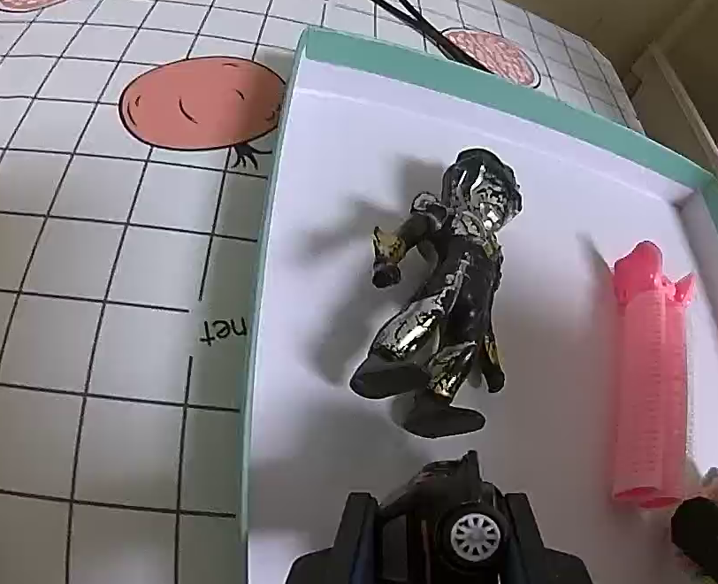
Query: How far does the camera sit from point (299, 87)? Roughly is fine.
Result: Somewhere near 22 centimeters.
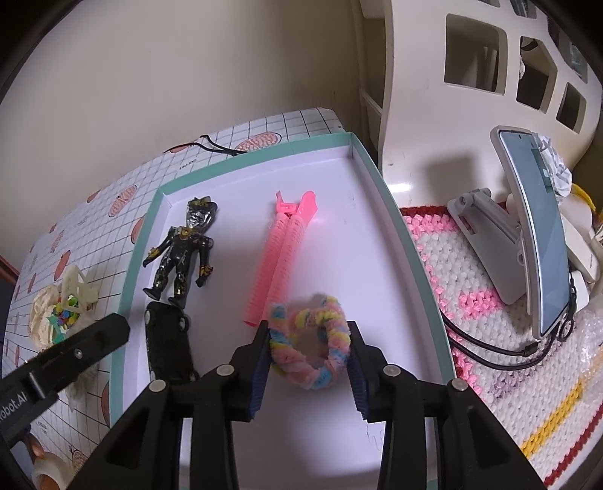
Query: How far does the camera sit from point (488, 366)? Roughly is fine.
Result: Somewhere near 12 centimeters.
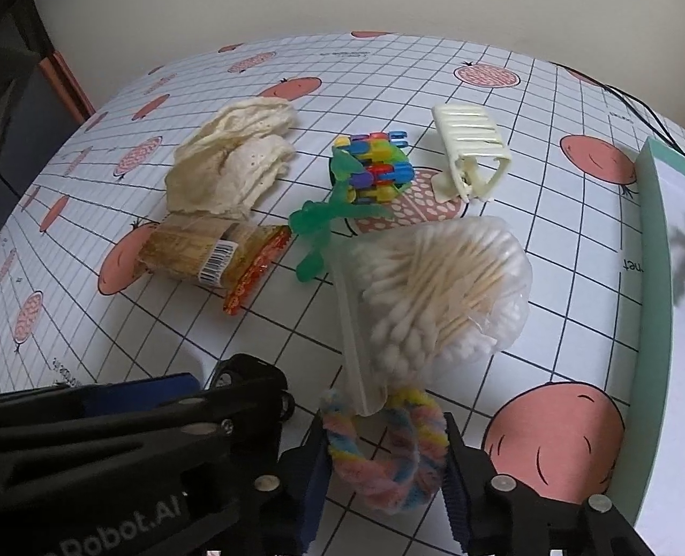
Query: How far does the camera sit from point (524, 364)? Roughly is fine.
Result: Somewhere near 12 centimeters.
